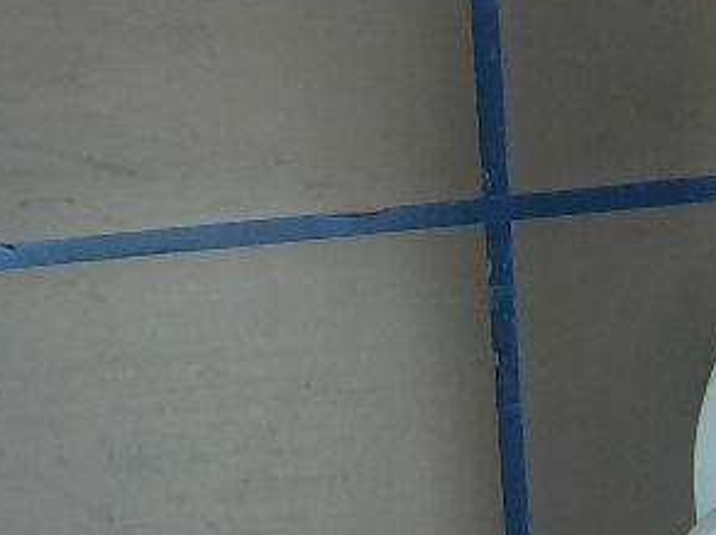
### Can you tell how far the spot at (x=678, y=196) is from the camera? (in centimeters)
42.8 centimeters

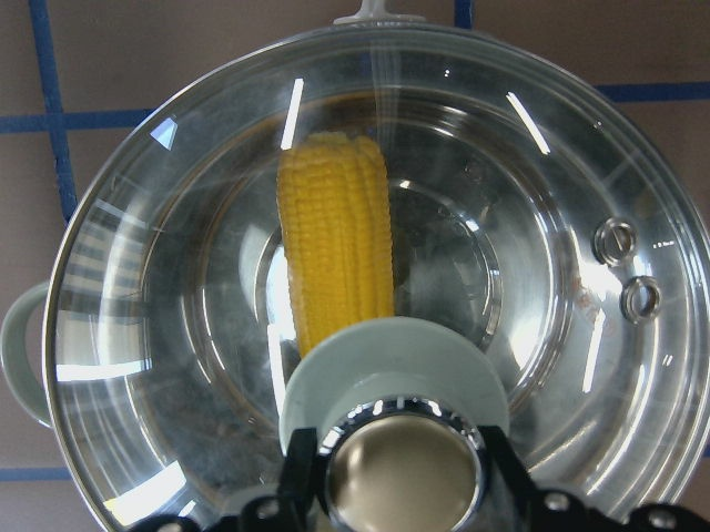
### Can you tell how far the spot at (x=669, y=17) is from the camera? (in centimeters)
28.5 centimeters

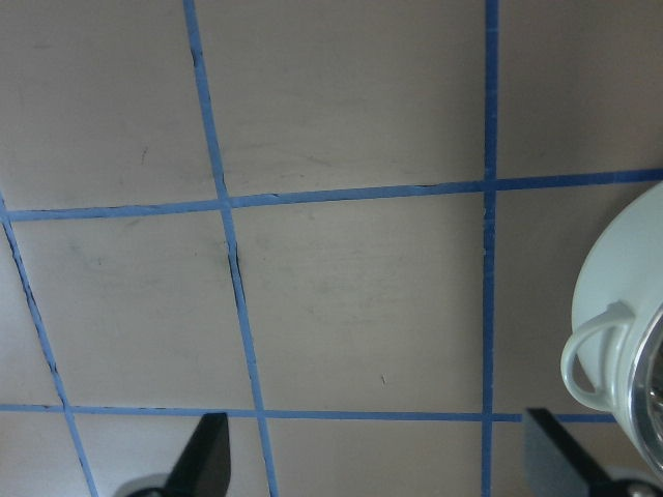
### Can you tell how far the spot at (x=18, y=119) is from the camera? (in centimeters)
45.2 centimeters

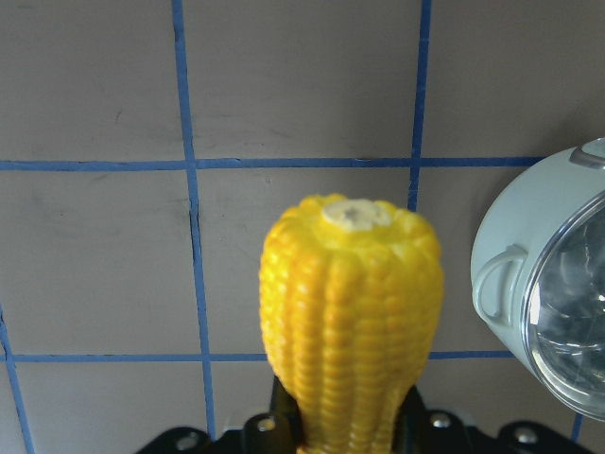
### Can you tell how far the spot at (x=28, y=173) is from the camera? (in centimeters)
46.6 centimeters

